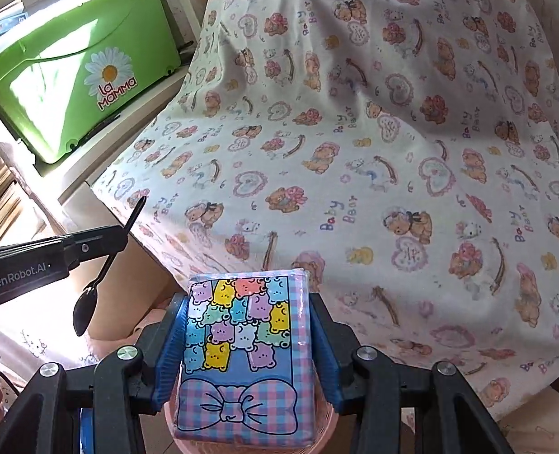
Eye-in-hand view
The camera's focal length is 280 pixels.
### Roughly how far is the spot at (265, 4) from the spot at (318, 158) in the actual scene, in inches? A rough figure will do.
9

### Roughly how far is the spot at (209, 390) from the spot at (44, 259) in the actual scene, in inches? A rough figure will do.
3

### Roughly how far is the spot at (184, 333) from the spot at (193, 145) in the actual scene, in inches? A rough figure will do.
11

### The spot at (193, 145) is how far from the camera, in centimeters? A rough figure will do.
32

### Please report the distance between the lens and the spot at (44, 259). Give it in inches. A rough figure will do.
3

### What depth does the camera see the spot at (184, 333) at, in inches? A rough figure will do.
4

